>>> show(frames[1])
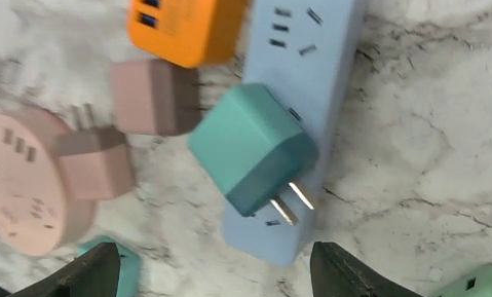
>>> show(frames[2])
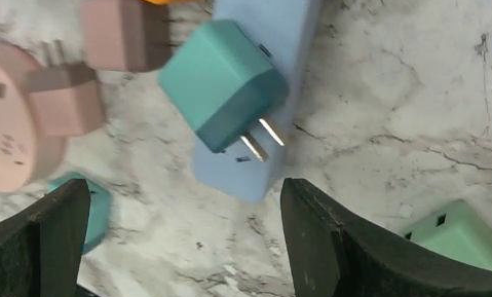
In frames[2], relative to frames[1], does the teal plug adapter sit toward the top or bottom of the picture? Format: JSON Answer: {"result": "top"}
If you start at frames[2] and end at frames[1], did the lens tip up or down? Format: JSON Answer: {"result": "up"}
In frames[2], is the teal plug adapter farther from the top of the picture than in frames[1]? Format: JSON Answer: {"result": "no"}
